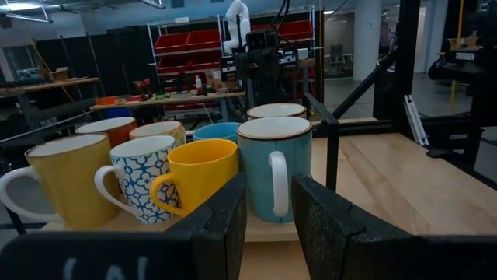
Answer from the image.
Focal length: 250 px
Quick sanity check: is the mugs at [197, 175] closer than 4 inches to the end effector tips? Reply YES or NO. NO
